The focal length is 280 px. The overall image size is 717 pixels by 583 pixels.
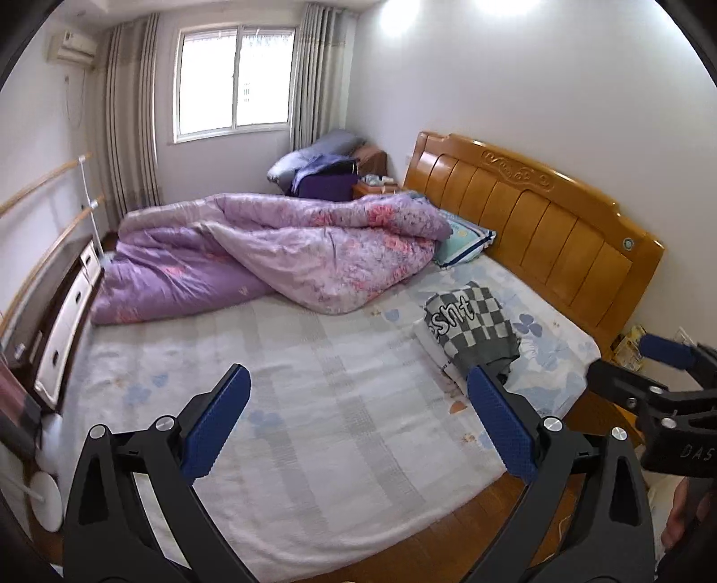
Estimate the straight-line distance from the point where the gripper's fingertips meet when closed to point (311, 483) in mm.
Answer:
569

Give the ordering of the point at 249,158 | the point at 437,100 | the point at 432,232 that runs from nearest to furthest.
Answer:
the point at 432,232, the point at 437,100, the point at 249,158

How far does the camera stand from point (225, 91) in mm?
2293

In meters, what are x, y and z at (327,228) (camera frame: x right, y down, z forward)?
(-0.135, -0.266, 1.185)

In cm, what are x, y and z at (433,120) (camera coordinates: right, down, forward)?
(57.8, -129.8, 176.9)

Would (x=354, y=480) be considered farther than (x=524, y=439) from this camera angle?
Yes

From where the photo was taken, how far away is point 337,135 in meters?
2.697

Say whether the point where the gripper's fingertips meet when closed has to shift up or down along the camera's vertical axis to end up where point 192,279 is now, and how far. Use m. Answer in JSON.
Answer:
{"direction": "up", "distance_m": 0.073}

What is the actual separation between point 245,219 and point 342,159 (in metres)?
1.325

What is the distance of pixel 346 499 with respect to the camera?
1.586ft

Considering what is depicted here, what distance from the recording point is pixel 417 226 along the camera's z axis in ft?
3.802

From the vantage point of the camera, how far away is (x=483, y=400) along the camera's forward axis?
0.099 metres

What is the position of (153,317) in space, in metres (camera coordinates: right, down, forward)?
(-0.772, 0.107, 0.816)

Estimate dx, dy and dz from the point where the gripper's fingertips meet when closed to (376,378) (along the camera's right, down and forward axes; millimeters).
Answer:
(54, 228, 646)

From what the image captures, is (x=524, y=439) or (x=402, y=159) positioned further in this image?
(x=402, y=159)

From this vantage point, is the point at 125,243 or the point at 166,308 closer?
the point at 166,308

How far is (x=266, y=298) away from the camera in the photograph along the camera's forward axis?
101.6cm

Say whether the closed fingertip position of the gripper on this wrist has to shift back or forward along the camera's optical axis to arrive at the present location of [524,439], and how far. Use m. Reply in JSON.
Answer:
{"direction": "back", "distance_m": 0.062}

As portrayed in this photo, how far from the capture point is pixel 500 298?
3.775 feet

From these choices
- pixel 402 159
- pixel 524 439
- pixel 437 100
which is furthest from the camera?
pixel 402 159

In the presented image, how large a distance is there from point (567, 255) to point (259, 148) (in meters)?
3.186

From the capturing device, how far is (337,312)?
3.237 ft

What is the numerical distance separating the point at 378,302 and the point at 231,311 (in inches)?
22.16

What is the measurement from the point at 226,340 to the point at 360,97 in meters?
2.980

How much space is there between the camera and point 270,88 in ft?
8.239

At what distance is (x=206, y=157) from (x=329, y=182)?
1624 mm

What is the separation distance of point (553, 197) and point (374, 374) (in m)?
1.179
